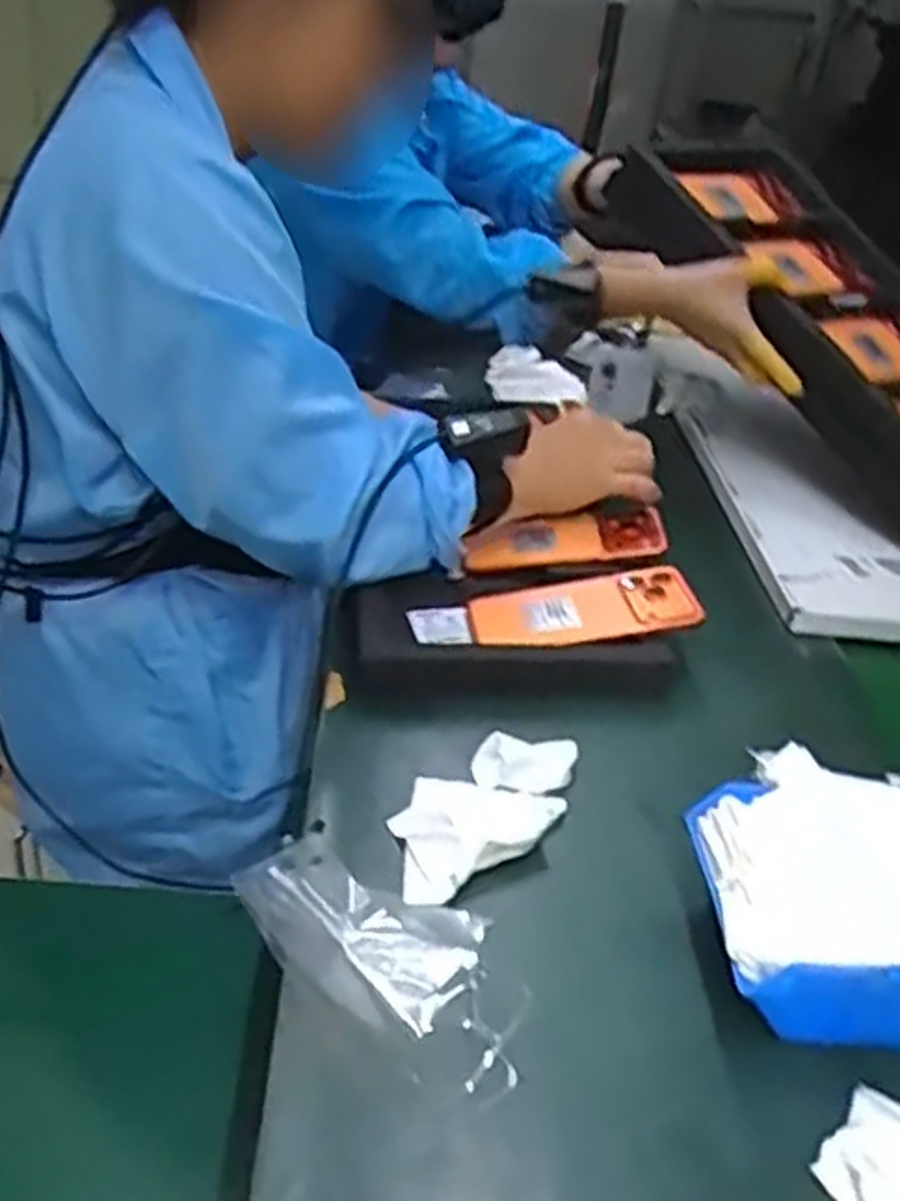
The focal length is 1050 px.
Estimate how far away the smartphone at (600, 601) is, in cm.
79.7
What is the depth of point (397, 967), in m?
0.55
